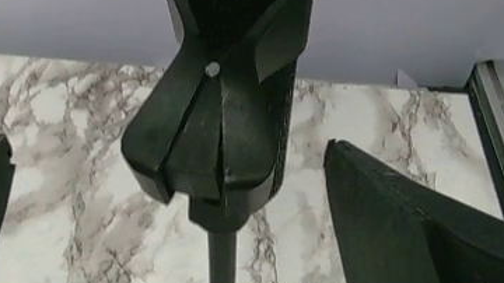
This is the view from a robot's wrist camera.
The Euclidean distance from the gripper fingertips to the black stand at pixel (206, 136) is 1.7 centimetres.
